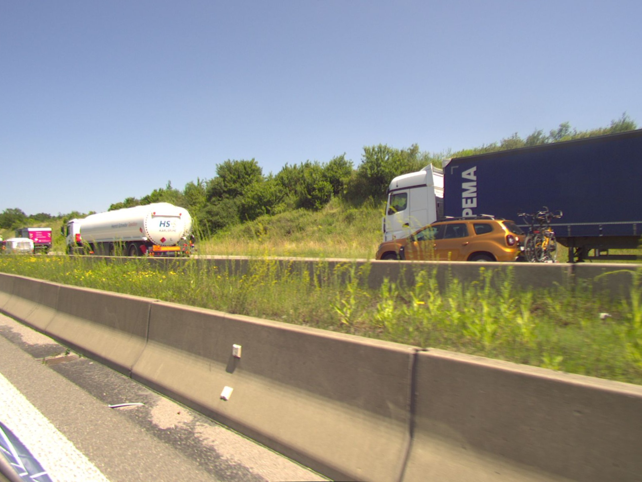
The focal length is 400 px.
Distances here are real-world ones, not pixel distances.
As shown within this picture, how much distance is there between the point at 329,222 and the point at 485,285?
110 ft

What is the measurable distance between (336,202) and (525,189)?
27.2 metres

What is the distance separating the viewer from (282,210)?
43500 millimetres

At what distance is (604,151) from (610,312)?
1093 cm

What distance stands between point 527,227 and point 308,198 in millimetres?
31739

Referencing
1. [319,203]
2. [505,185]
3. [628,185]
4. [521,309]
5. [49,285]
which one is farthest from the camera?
[319,203]

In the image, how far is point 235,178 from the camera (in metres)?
50.2

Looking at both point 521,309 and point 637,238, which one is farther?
point 637,238

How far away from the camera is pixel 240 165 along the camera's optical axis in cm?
5111

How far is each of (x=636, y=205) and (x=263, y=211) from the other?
119 ft

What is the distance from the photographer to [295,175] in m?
45.3

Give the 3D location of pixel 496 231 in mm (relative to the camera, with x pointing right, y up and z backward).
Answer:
(4382, 244, -9952)

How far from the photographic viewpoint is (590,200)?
38.2 ft

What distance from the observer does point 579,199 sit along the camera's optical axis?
467 inches

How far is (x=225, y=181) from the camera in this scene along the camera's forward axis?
51.2 meters

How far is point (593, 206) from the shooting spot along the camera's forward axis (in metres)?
11.6

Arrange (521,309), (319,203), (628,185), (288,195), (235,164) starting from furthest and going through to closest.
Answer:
(235,164)
(288,195)
(319,203)
(628,185)
(521,309)

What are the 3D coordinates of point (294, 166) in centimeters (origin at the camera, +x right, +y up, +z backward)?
(-325, 879, -4830)

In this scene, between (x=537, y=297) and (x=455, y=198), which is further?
(x=455, y=198)

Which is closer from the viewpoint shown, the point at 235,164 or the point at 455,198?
the point at 455,198

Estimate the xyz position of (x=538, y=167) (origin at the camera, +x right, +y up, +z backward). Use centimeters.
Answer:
(687, 227, -1259)

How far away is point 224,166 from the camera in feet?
176

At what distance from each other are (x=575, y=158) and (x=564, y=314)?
11344 mm
